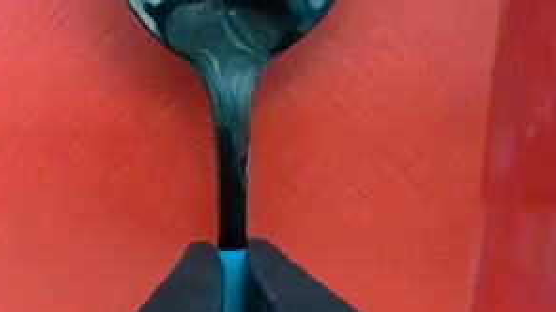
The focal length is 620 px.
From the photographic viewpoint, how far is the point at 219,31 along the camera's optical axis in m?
0.093

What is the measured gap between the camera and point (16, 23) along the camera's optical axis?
0.329ft

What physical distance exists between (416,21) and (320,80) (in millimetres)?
19

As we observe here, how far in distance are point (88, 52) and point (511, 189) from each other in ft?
0.263

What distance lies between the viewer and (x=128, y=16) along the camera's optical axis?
10.3 centimetres

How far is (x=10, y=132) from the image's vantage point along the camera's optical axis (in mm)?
105

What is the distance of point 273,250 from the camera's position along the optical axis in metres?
0.104

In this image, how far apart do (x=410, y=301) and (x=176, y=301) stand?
6.5cm

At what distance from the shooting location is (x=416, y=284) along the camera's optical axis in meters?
0.129

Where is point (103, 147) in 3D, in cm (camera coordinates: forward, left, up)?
(10.9, 3.2, 0.2)

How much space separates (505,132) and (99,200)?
7.5 cm

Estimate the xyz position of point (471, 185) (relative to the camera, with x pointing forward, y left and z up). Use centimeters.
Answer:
(12.4, -3.5, -0.6)

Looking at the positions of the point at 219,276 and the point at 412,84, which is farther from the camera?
the point at 412,84

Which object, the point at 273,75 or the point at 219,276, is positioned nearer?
the point at 219,276

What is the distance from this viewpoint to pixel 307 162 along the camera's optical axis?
0.384 ft

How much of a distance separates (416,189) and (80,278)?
0.067m

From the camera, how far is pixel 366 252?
125 mm

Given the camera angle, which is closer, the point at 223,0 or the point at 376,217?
the point at 223,0

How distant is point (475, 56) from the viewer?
117 mm

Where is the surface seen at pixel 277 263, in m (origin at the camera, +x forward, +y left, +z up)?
(0.096, 0.001, -0.017)

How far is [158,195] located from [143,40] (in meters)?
0.029
